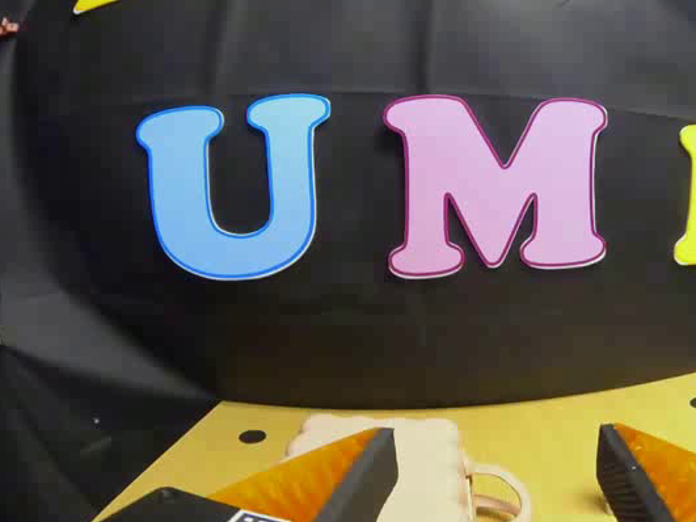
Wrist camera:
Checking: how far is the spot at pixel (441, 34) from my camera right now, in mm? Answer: 574 mm
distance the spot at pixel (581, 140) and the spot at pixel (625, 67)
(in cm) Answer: 18.9 cm
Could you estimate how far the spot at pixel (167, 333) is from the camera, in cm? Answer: 78.7 cm
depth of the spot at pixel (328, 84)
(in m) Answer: 0.614 m
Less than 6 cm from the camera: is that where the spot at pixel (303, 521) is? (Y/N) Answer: N
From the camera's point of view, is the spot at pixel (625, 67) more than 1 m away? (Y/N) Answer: N
